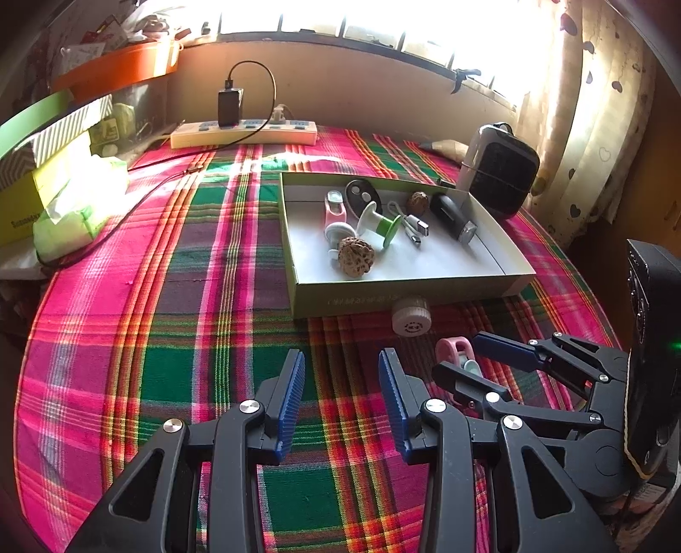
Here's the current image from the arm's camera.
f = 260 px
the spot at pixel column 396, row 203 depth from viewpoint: 27 cm.
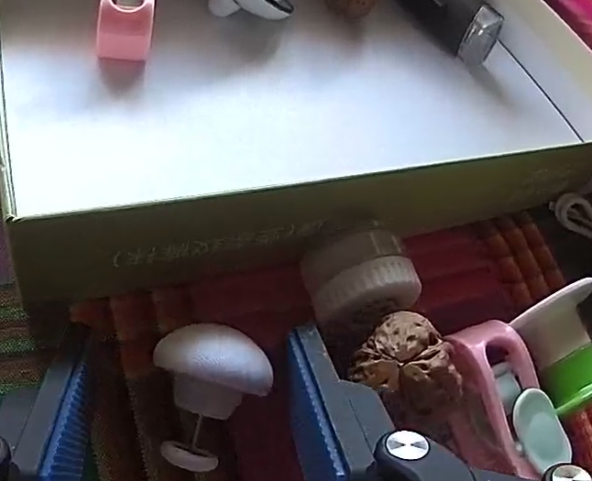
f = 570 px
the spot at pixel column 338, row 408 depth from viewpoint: 9 cm.
